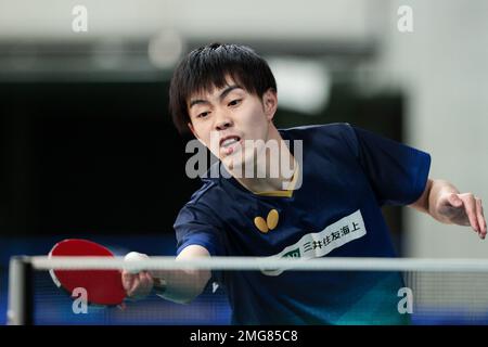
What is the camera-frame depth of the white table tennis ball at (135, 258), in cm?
469.9
